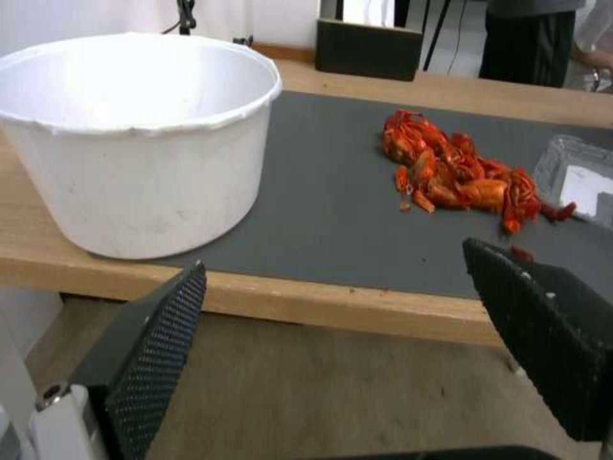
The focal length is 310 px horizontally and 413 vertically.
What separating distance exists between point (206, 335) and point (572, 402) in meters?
1.16

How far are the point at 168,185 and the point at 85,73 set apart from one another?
0.599ft

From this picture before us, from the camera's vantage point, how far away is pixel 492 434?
96.7 centimetres

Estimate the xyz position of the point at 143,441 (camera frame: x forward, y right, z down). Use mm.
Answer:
(79, -40, 39)

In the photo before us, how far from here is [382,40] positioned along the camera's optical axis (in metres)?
0.65

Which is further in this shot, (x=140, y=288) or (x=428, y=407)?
(x=428, y=407)

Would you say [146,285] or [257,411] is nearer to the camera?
[146,285]

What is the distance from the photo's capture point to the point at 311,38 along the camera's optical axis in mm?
727

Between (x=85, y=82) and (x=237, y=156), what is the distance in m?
0.19

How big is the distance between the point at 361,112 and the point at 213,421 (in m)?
0.79

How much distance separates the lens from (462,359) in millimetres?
1146

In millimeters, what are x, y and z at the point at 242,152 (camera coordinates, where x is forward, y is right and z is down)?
(240, -47, -50)

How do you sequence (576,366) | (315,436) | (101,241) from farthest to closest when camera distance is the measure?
1. (315,436)
2. (101,241)
3. (576,366)

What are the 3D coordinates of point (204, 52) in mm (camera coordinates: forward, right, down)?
(353, -113, -160)

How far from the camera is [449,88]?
0.68 m

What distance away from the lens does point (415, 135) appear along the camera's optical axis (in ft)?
1.32

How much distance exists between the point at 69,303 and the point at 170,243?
48.33 inches

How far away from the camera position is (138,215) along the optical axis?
218mm

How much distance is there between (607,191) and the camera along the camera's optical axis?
38.6 centimetres

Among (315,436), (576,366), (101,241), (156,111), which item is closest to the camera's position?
(576,366)

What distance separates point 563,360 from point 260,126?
0.721 ft

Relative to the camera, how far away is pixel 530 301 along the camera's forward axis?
8.4 cm

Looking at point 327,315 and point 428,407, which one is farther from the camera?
point 428,407
